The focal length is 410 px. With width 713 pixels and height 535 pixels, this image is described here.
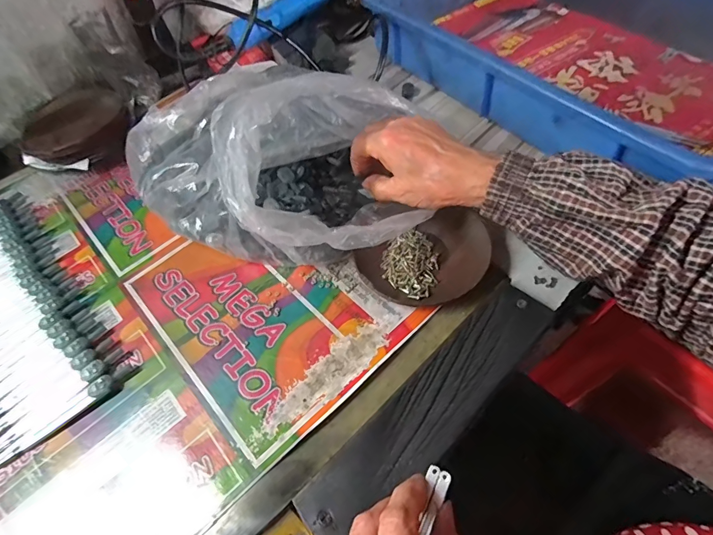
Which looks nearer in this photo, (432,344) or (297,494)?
(297,494)

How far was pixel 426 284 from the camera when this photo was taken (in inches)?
13.30

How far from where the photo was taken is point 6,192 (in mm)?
454

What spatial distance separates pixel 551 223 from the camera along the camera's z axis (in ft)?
0.970

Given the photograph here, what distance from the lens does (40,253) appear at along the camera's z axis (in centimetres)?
39.7

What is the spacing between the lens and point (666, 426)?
0.867 m

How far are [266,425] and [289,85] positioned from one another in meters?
0.246

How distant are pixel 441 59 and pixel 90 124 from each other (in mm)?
407

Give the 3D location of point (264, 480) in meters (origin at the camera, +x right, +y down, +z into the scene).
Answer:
(-0.061, 0.141, 0.269)

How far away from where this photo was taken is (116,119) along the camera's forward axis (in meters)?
0.472

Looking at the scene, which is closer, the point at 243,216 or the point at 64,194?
the point at 243,216

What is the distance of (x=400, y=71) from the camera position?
54.1 cm

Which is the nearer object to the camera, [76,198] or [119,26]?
[76,198]

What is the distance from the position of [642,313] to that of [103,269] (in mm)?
457

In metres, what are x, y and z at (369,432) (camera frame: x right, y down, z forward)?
(0.009, 0.111, 0.274)

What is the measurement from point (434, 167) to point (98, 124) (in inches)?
15.49

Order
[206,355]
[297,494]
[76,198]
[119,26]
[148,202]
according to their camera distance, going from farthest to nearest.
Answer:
[119,26] → [76,198] → [148,202] → [206,355] → [297,494]

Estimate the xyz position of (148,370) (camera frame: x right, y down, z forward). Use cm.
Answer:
(-16.6, 8.2, 32.5)

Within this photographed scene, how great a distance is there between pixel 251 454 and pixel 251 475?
1.3 cm

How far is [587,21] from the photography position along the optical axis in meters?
0.560

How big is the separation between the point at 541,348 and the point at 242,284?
826 millimetres

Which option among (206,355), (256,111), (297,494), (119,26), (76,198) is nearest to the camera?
(297,494)

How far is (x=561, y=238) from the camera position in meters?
0.298
